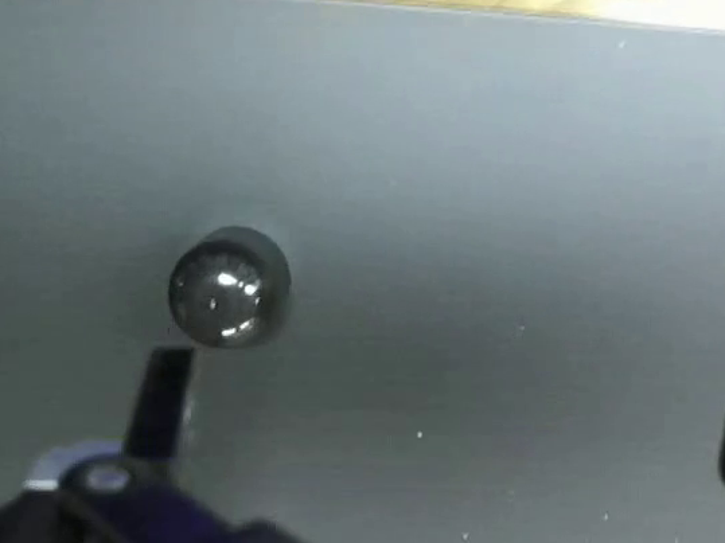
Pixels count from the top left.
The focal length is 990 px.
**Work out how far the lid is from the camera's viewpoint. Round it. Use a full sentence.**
The distance from the camera to the lid is 18in.

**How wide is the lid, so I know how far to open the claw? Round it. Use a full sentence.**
From the image, the width of the lid is estimated at 2in.

